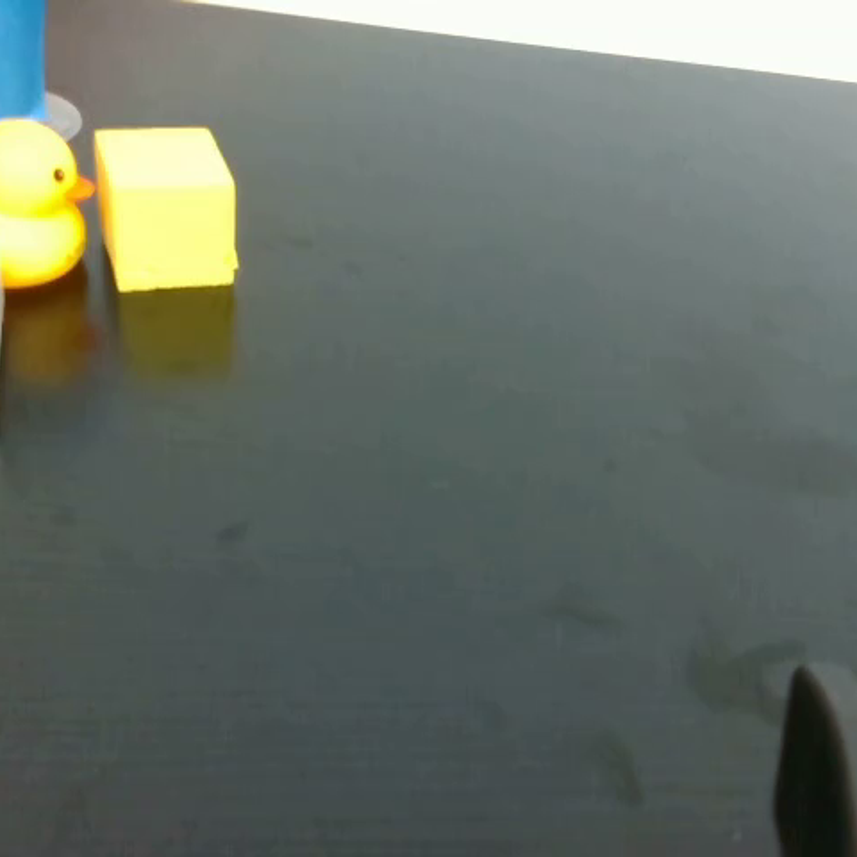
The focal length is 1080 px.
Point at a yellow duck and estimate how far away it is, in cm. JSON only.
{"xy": [20, 206], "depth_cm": 32.2}
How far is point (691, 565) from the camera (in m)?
0.289
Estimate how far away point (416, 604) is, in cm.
26.4
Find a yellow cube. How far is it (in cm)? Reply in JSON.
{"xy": [166, 206], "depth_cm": 33.0}
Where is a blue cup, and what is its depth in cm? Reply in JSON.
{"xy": [0, 61], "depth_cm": 38.4}
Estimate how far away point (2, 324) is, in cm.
32.2
